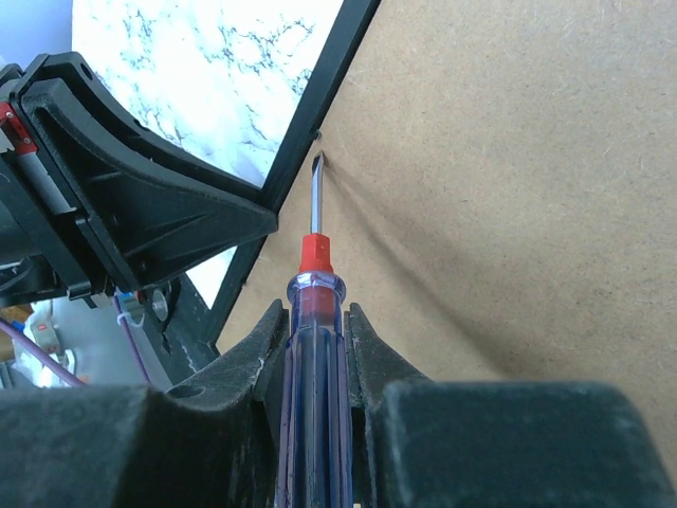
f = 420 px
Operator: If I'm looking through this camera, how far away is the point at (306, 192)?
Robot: Roughly 21.7 centimeters.
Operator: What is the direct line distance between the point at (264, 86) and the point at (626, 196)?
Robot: Roughly 19.8 centimeters in a straight line.
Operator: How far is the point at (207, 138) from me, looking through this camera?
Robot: About 29.8 centimeters.
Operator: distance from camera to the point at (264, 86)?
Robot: 24.4 centimeters from the camera.
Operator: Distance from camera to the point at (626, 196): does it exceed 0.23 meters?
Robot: No.
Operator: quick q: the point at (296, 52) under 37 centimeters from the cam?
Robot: Yes.
